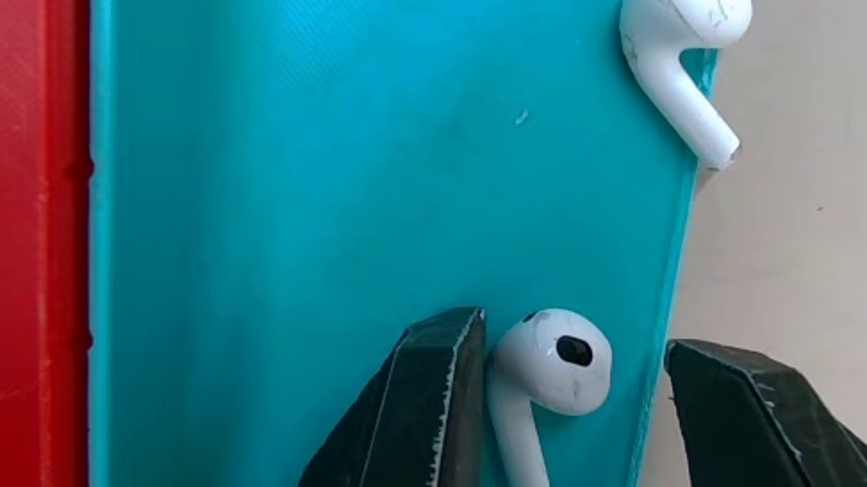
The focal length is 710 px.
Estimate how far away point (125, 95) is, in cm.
7.3
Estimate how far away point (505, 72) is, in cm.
9.7
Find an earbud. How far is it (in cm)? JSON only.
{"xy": [548, 386], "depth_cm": 9.6}
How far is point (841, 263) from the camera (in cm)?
11.8
